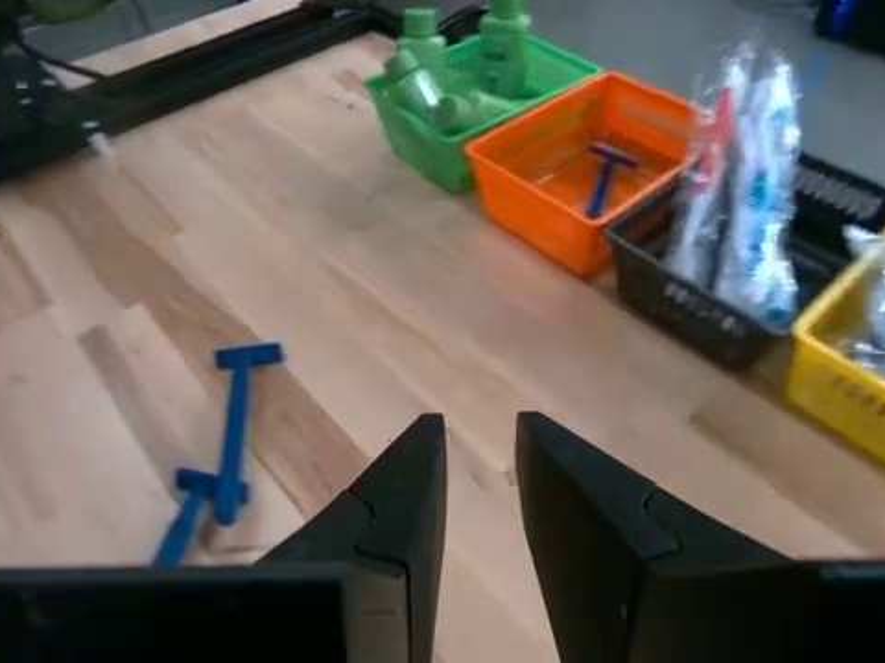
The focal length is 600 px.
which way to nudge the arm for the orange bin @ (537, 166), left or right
Looks like right.
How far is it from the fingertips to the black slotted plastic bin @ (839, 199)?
That's about 37.0 cm.
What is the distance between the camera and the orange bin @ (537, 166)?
44.4 cm, roughly.
